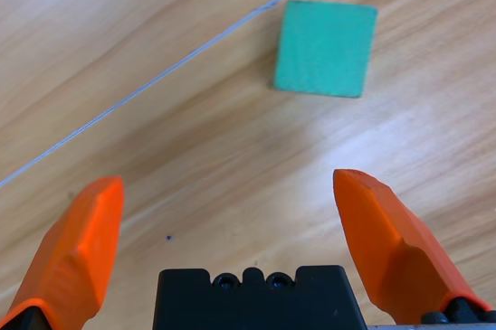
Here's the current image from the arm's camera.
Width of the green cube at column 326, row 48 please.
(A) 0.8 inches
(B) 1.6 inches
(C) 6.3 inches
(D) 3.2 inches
B
